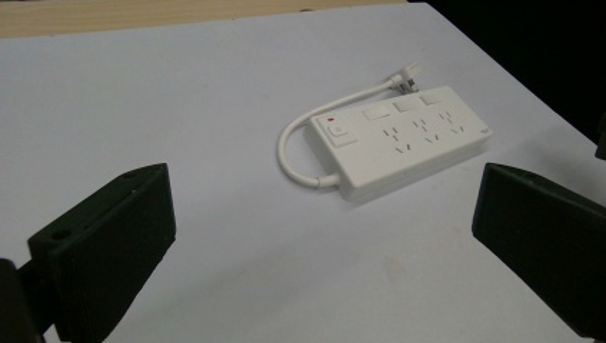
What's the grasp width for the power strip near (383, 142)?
To fit around the power strip near (383, 142), the fingers should spread 9.7 centimetres.
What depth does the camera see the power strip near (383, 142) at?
The camera sees the power strip near (383, 142) at a depth of 31.1 centimetres.
